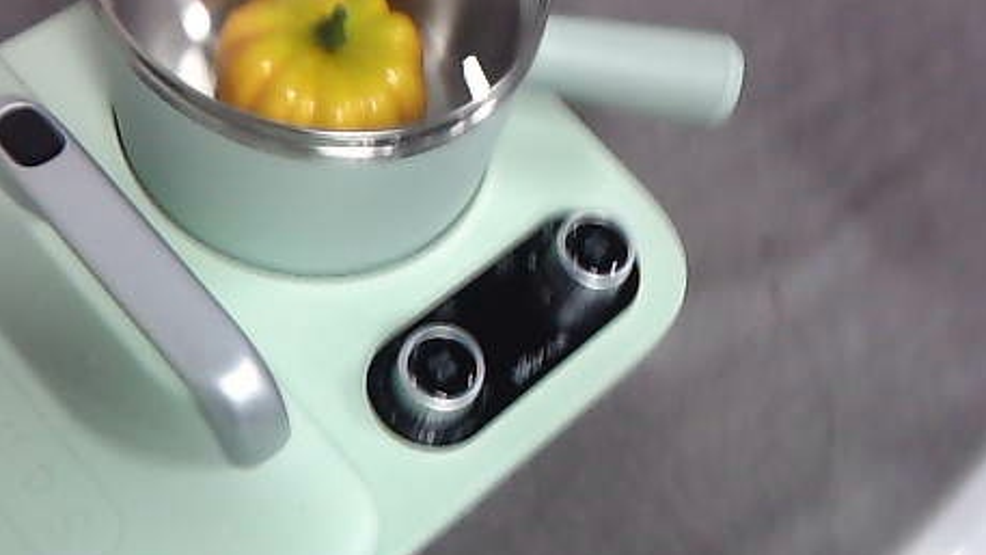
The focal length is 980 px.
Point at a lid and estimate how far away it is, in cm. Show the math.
Pixel: (247, 11)
Edges: (106, 25), (542, 25)
Span in pixels = 542 − 106 = 436 px
Physical span ≈ 14.0 cm
Distance = focal length × physical span ÷ span in pixels = 980 × 14.0 ÷ 436 = 31.5 cm
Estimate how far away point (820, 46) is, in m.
0.549
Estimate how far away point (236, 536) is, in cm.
31.4
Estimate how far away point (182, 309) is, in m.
0.295
